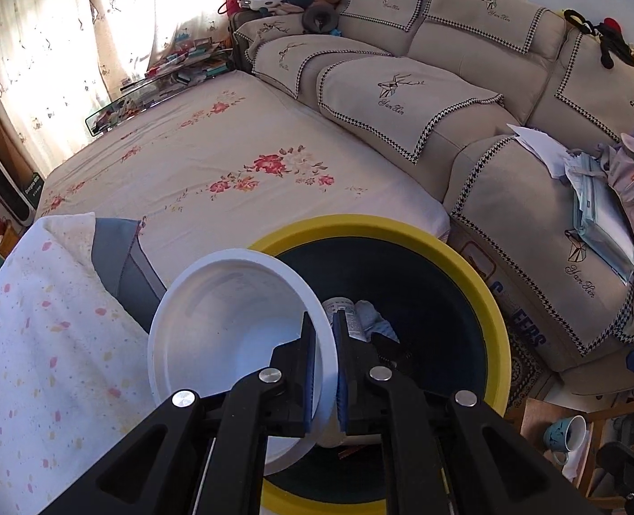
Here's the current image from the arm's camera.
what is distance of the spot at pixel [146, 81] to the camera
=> ~1501 mm
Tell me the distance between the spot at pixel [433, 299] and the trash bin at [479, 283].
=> ~50 mm
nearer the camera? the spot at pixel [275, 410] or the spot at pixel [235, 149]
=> The spot at pixel [275, 410]
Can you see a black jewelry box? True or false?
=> False
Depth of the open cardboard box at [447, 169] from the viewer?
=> Not found
